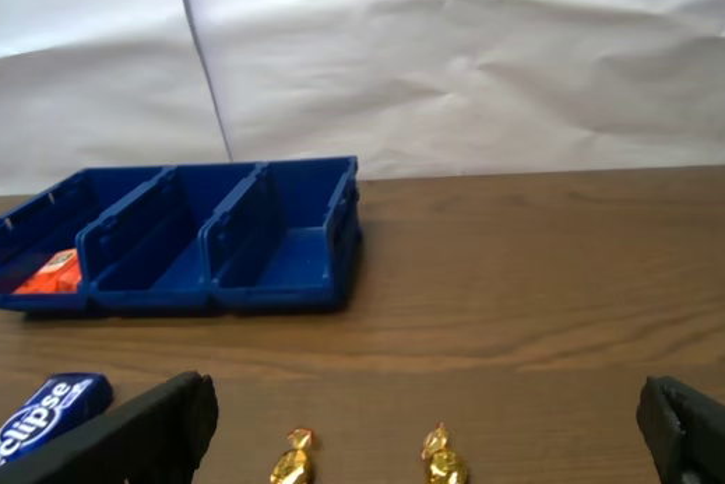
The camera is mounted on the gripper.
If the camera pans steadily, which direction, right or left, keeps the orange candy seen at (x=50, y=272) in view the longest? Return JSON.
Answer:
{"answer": "left"}
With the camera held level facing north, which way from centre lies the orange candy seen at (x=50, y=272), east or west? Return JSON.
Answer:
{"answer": "west"}
